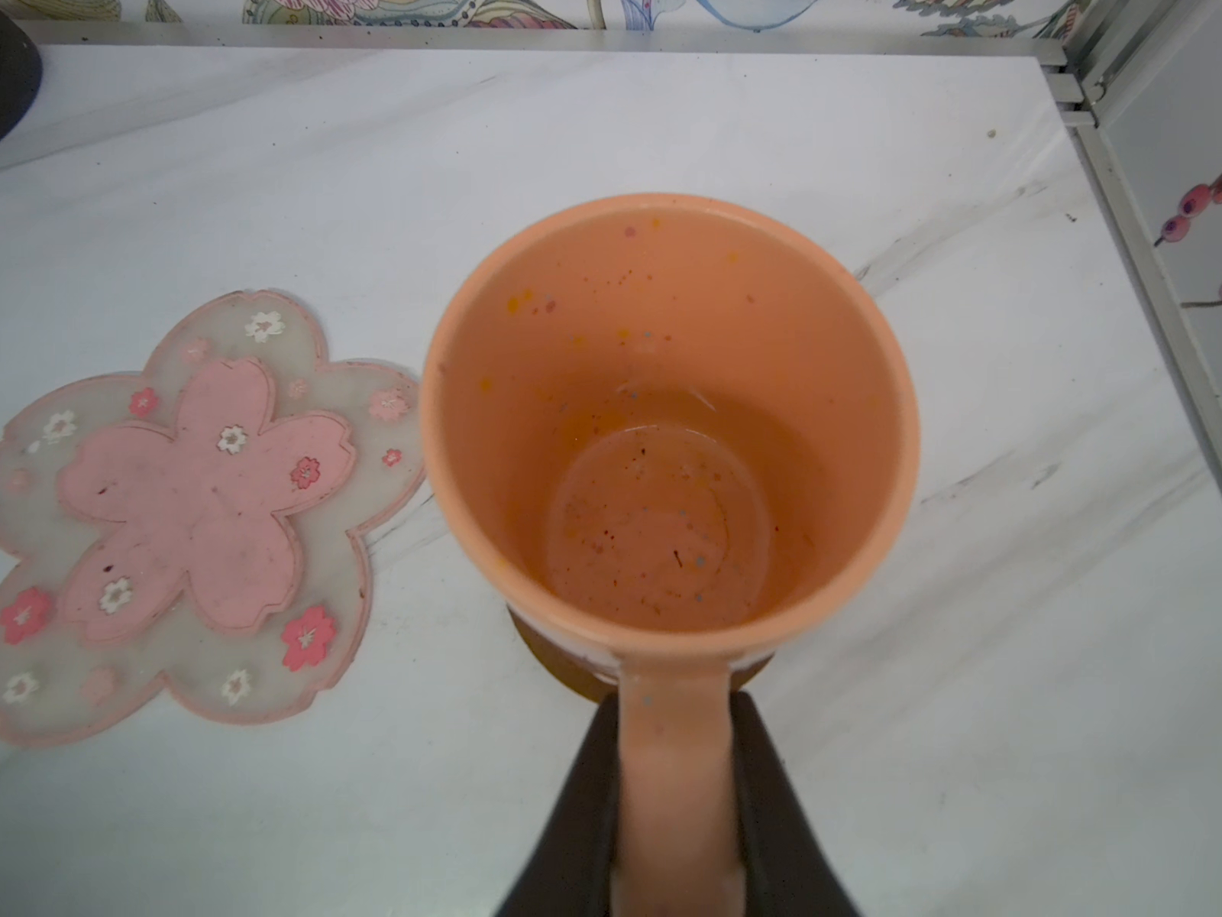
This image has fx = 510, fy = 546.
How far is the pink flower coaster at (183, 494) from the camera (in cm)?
18.3
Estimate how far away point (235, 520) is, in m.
0.181
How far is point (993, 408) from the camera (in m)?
0.213
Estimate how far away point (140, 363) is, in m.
0.201
